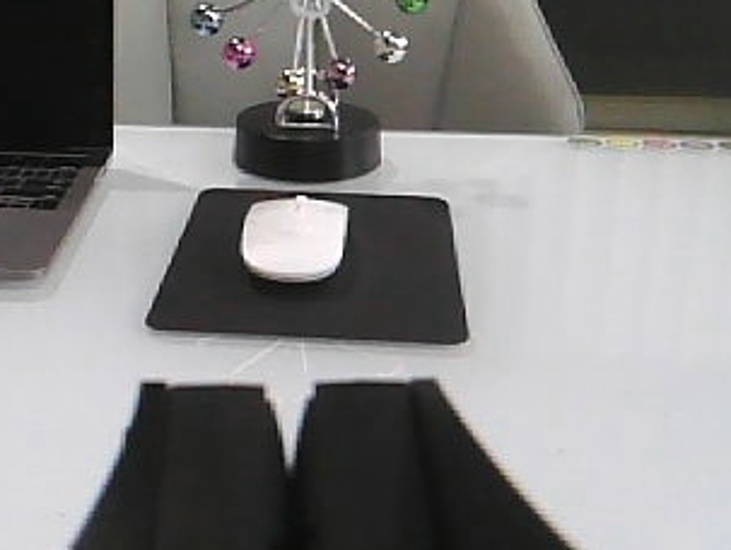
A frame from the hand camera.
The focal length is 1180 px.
Query: what depth is the surface at 51,145 at
(in cm) Format: JSON
Result: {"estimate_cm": 81.7}
Query: How far is the surface at 136,95 from me, looking through this camera (cm)? Format: JSON
Result: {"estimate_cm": 100.1}
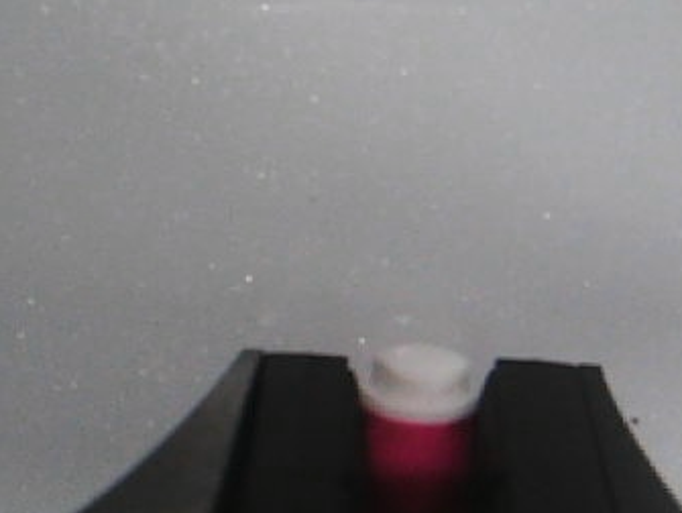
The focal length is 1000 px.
Query: what depth is the surface at 646,112 at
(in cm) Format: JSON
Result: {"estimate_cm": 11.9}
Query: How far is the surface at 389,220 from me, looking through this camera (cm)? Format: JSON
Result: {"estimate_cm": 12.4}
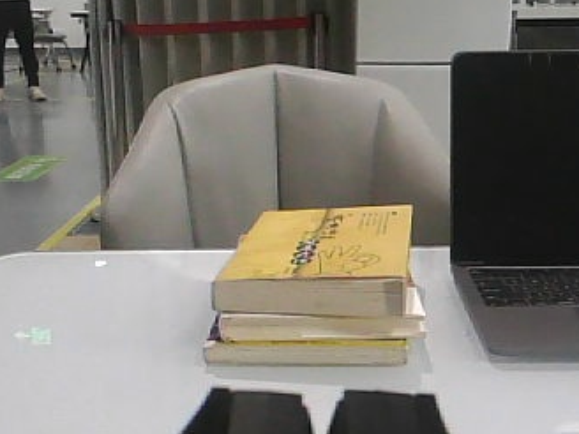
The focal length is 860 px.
Query: what depth is the surface at 251,366 at
(in cm) Format: JSON
Result: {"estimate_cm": 64.6}
Query: How far is the surface at 528,164 from me, looking through this camera (cm)? Format: JSON
Result: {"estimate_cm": 82.6}
